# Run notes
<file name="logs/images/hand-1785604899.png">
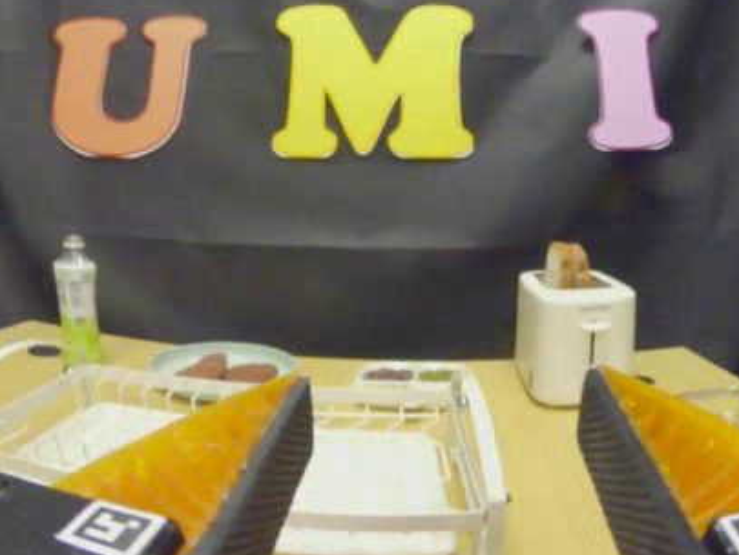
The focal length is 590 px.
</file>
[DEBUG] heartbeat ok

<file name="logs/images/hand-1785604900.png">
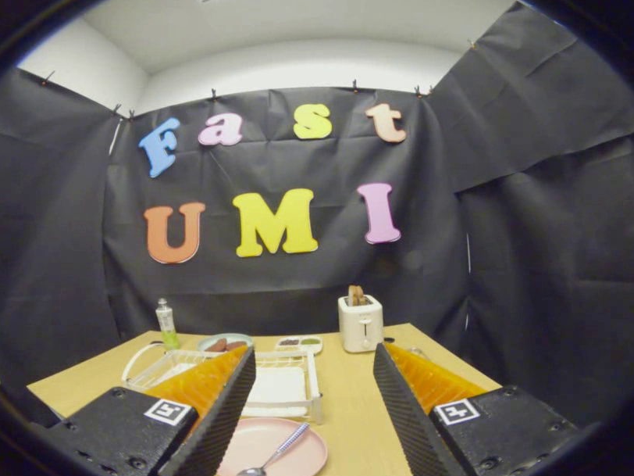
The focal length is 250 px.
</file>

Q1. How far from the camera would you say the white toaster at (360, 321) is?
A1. about 69.5 cm

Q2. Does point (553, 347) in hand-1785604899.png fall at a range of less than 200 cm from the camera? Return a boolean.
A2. true

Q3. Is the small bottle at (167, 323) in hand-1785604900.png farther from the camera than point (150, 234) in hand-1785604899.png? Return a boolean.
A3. false

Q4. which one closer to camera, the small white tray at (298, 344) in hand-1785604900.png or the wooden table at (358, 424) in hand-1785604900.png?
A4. the wooden table

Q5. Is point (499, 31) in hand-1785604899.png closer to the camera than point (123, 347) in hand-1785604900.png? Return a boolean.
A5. false

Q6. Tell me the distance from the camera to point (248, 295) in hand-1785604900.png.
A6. about 101.7 cm

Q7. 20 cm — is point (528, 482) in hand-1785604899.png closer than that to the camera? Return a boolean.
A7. false

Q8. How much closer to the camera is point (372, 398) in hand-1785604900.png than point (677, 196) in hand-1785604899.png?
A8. 56.6 cm

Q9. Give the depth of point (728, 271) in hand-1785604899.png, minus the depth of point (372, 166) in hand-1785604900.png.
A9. -15.9 cm

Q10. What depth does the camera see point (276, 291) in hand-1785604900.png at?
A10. about 103.0 cm

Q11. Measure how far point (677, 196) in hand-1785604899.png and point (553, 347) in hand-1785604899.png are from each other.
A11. about 53.3 cm

